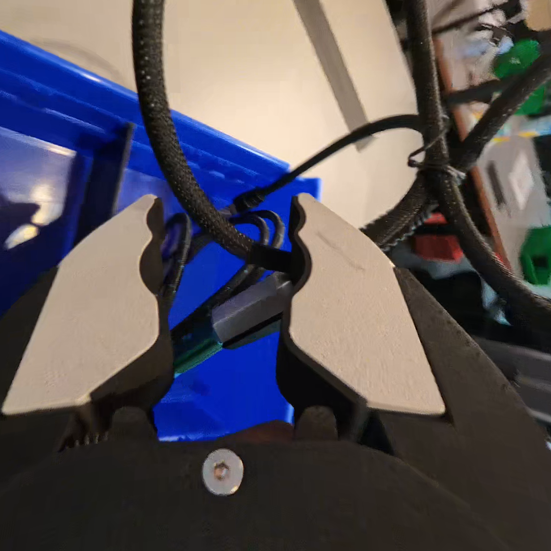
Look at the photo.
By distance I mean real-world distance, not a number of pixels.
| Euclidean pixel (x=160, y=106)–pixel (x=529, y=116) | 245.3 cm. |
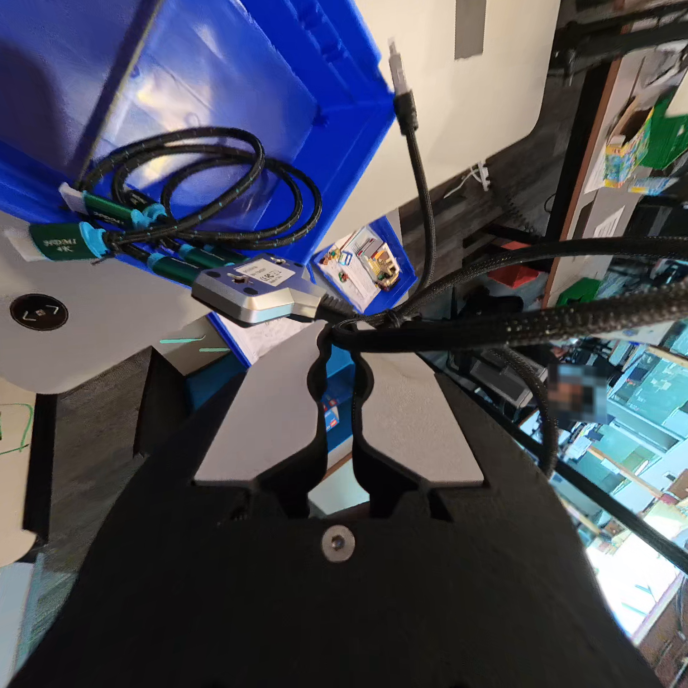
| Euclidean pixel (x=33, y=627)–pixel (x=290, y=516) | 246.6 cm. |
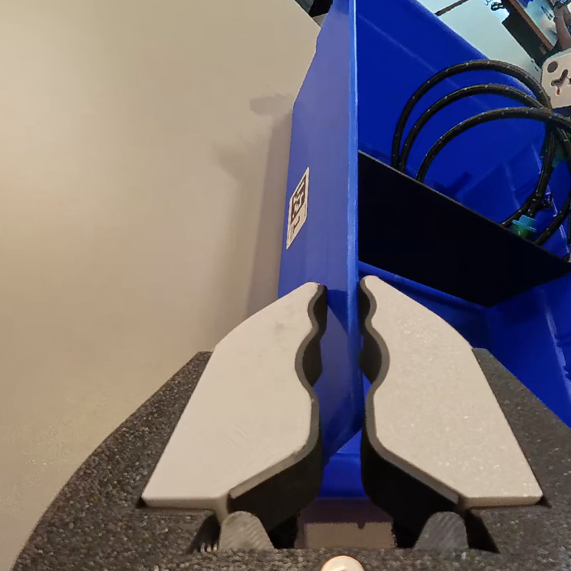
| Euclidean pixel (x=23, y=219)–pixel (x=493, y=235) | 24.5 cm. |
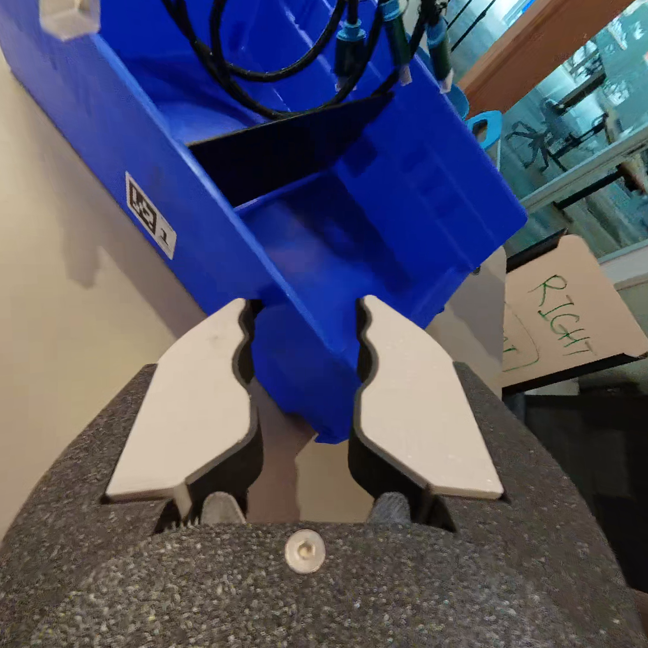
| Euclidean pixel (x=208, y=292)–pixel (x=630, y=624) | 17.4 cm. |
